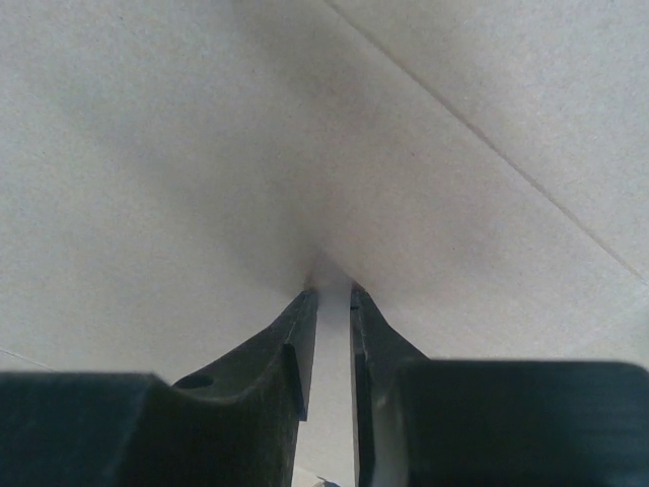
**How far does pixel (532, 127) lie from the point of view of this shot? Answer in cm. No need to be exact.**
About 11 centimeters from the camera.

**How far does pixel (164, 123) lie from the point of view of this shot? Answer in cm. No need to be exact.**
About 11 centimeters from the camera.

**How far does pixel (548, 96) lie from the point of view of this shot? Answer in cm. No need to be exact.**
About 10 centimeters from the camera.

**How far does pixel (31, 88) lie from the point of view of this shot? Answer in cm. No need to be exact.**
About 11 centimeters from the camera.

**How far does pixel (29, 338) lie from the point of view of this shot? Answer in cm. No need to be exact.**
About 17 centimeters from the camera.

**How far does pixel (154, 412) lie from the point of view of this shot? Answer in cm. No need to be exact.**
About 4 centimeters from the camera.

